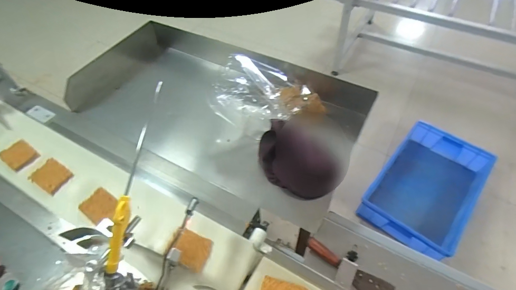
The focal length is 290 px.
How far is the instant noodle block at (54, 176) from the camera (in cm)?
74.9
